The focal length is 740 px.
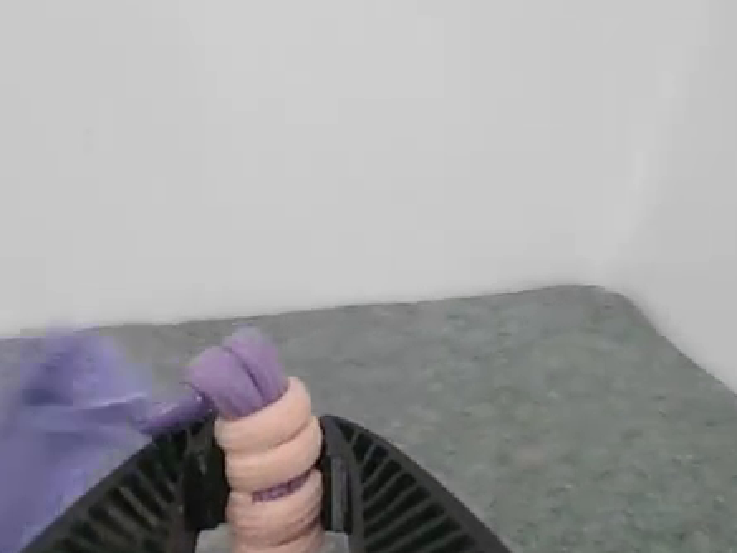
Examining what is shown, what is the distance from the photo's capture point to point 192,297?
1.679ft

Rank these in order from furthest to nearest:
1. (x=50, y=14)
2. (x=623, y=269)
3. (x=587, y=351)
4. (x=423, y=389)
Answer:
(x=623, y=269), (x=587, y=351), (x=423, y=389), (x=50, y=14)

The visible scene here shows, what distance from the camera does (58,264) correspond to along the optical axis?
1.514 feet

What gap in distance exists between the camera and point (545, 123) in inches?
22.02

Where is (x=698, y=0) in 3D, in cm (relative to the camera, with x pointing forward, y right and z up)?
(53.9, 23.0, 19.3)

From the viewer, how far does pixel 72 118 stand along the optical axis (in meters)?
0.42

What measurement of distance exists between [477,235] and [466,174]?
0.06 metres

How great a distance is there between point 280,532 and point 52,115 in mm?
367

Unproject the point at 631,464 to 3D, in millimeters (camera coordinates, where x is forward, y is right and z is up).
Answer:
(455, 157, -112)

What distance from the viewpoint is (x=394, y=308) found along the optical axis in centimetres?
56.5

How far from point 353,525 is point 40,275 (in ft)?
1.36

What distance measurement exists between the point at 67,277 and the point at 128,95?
124mm

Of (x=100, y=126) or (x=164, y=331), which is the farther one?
(x=164, y=331)

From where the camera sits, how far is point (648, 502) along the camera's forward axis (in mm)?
427

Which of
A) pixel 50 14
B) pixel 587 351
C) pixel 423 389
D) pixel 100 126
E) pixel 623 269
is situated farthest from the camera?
pixel 623 269

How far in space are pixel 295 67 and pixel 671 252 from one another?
328mm

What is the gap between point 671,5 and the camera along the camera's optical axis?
0.55m

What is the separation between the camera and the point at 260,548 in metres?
0.12

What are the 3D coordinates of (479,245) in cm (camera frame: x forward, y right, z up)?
(59.4, 8.7, 2.4)

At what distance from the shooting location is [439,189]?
550 millimetres

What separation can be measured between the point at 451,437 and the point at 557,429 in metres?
0.07

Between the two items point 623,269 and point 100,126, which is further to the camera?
point 623,269

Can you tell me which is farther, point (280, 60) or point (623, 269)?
point (623, 269)
